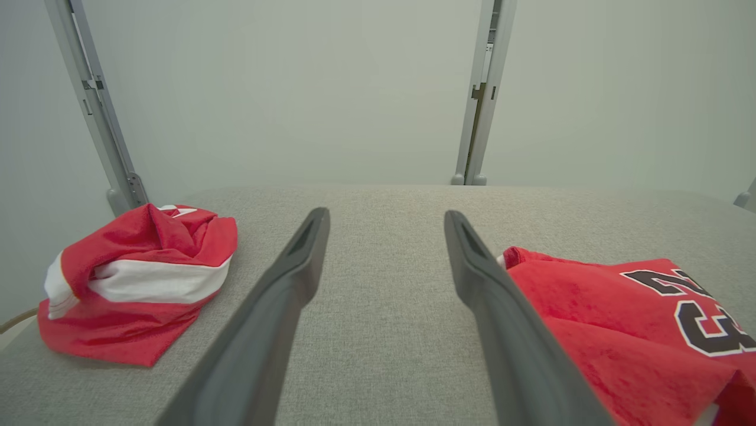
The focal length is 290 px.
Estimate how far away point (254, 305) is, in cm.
6.7
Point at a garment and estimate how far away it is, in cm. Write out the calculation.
Position in the image: (132, 280)
Opposite edges: (119, 362), (153, 205)
Size in the image = √((153 − 119)² + (362 − 205)²) = 161 px
Real size ≈ 12.2 cm
Depth = focal length × real size / size in the image = 290 × 12.2 / 161 = 22.0 cm
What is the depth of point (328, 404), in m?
0.20
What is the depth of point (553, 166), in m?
0.90
